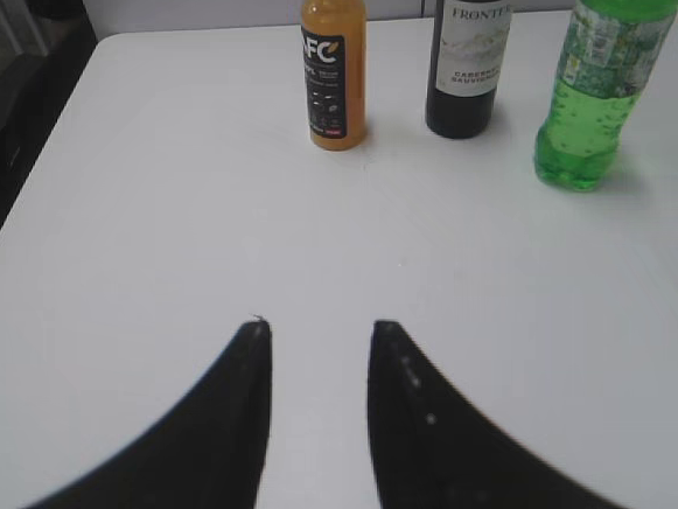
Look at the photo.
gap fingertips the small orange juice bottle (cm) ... 36
